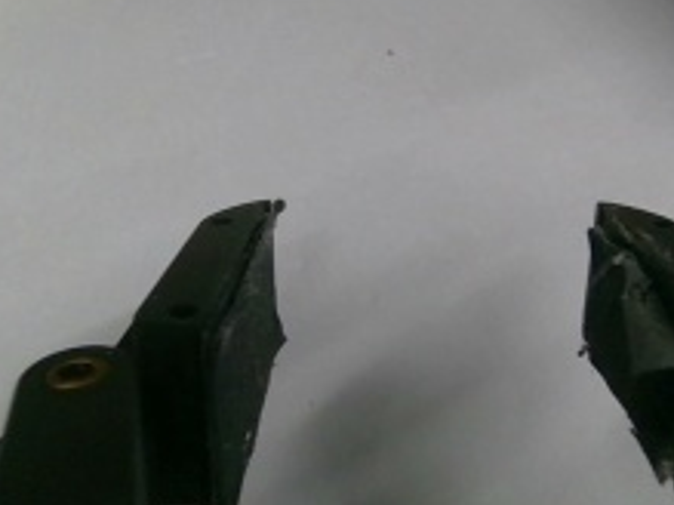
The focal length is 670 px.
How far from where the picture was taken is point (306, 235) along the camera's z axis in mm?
147

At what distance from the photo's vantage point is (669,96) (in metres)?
0.18

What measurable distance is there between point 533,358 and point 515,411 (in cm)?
1.2

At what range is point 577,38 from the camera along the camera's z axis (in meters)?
0.19

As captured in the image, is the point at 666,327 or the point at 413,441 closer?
the point at 666,327

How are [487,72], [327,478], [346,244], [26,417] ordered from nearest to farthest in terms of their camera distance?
[26,417] < [327,478] < [346,244] < [487,72]

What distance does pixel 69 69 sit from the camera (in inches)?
6.49

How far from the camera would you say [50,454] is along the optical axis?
2.41 inches

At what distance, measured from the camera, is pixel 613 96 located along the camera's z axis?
0.583 ft

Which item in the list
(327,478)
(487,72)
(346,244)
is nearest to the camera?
(327,478)

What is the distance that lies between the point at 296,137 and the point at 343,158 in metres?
0.01

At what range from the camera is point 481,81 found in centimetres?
17.6

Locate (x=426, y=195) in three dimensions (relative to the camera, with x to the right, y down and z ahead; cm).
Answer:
(2.1, -1.3, 15.6)

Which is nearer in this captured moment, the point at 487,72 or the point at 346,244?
the point at 346,244

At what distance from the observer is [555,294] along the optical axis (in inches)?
5.73

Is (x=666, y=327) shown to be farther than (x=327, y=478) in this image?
No

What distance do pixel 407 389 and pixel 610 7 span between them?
14.0 cm

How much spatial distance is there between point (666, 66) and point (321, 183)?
0.11 metres

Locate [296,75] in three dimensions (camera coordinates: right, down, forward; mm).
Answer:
(-10, -45, 171)

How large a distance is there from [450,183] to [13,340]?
0.321 ft

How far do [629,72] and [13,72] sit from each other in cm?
16.2

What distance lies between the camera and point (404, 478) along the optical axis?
12.4 centimetres

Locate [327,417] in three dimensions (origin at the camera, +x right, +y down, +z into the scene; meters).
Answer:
(-0.001, 0.031, 0.128)
